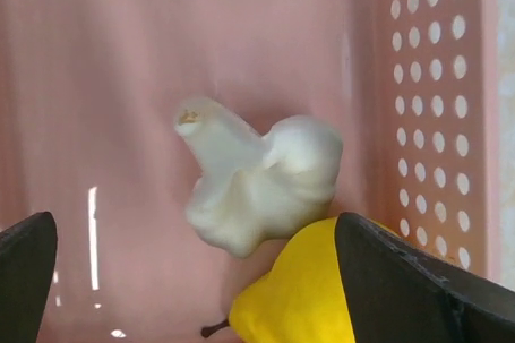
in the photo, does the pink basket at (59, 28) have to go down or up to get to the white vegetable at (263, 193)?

Down.

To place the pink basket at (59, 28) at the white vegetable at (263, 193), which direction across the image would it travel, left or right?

Right.

